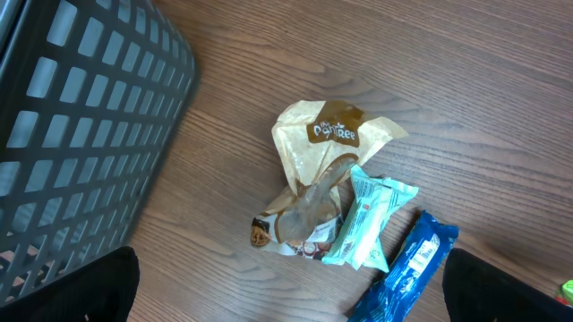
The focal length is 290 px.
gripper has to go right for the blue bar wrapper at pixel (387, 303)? Yes
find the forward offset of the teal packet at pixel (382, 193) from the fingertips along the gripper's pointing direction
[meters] Around 0.214 meters forward.
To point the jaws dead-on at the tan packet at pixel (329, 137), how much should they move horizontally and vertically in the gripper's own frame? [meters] In the tool frame, pointing the fingers straight at the tan packet at pixel (329, 137) calls for a shift of 0.044 meters right and 0.041 meters down.
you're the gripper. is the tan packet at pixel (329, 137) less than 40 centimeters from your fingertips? Yes
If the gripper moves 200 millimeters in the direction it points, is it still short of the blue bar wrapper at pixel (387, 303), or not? No
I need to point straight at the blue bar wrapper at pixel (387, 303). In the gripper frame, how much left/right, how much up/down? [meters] Move the gripper 0.117 meters right and 0.225 meters down.
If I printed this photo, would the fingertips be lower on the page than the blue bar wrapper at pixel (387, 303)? No.
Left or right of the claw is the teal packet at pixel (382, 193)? Right!
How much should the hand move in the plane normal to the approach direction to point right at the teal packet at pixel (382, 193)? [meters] To line the gripper up with the teal packet at pixel (382, 193) in its own frame, it should move 0.109 meters right and 0.107 meters down.
